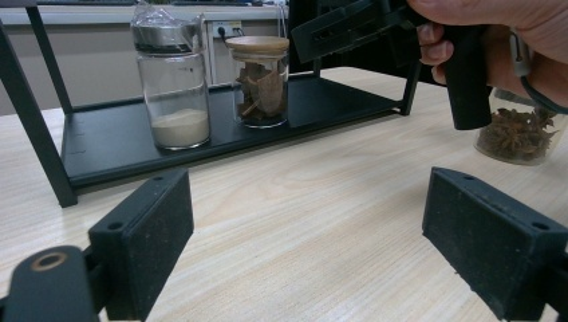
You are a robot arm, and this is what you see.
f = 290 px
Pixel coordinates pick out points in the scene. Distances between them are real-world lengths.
dist pixel column 181, row 153 to pixel column 28, row 23 ... 142.2 centimetres
pixel column 326, row 226 → pixel column 18, row 46 length ... 157.6 centimetres
depth diff pixel column 28, row 23 - pixel column 326, row 226 ... 97.2 centimetres
far object pixel column 181, row 153 vs pixel column 252, row 98 ... Pixel column 252, row 98
